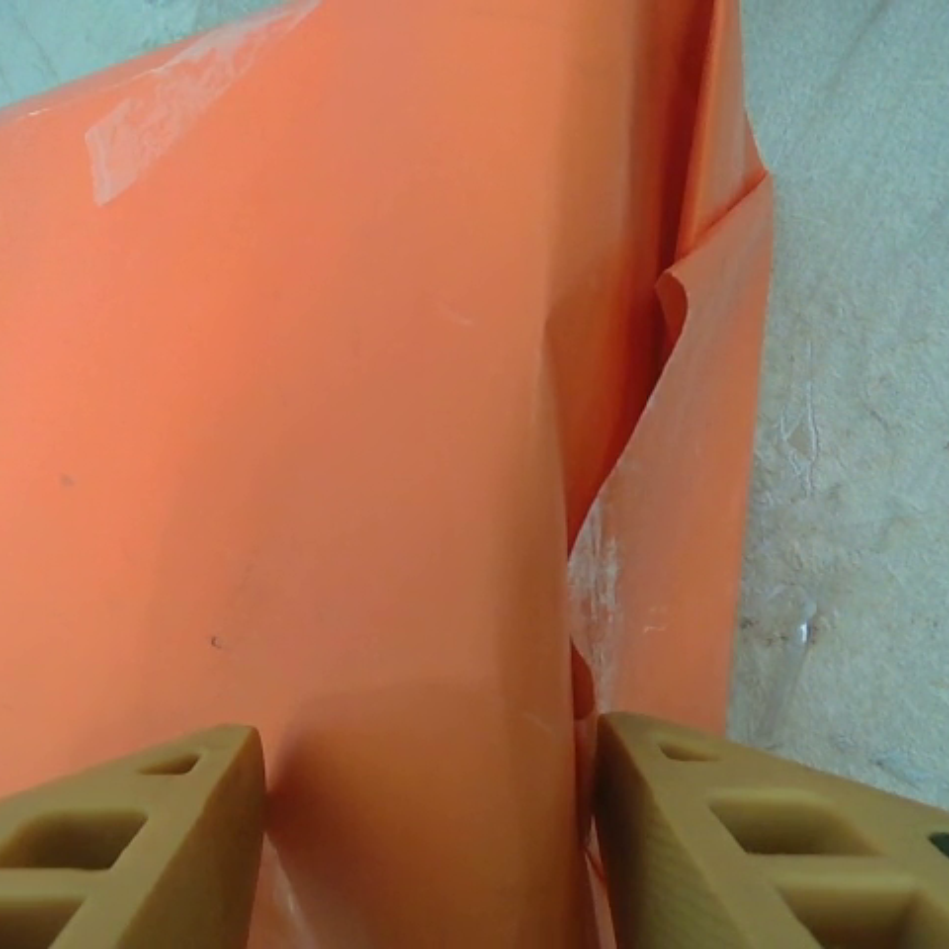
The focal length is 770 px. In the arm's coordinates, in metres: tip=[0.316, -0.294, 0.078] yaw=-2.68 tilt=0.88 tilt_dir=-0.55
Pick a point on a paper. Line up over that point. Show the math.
Paper: pixel (248, 435)
Going straight down, the gripper lands at: (423, 750)
Error right in the picture ~ -0.018 m
Error up in the picture ~ 0.039 m
Picture right, in the arm's axes = (cos(yaw), sin(yaw)) = (cos(-2.68), sin(-2.68)) = (-0.895, -0.445)
Picture up, in the arm's axes = (-sin(yaw), cos(yaw)) = (0.445, -0.895)
Move = error right * picture right + error up * picture up = -0.018 * (-0.895, -0.445) + 0.039 * (0.445, -0.895) = (0.033, -0.027) m
Target = tip + move = (0.316, -0.294) + (0.033, -0.027) = (0.349, -0.321) m
Length of the move = sqrt(0.033**2 + (-0.027)**2) = 0.043 m
Lined up already (within 0.02 m)? 0.043 >= 0.02, so no
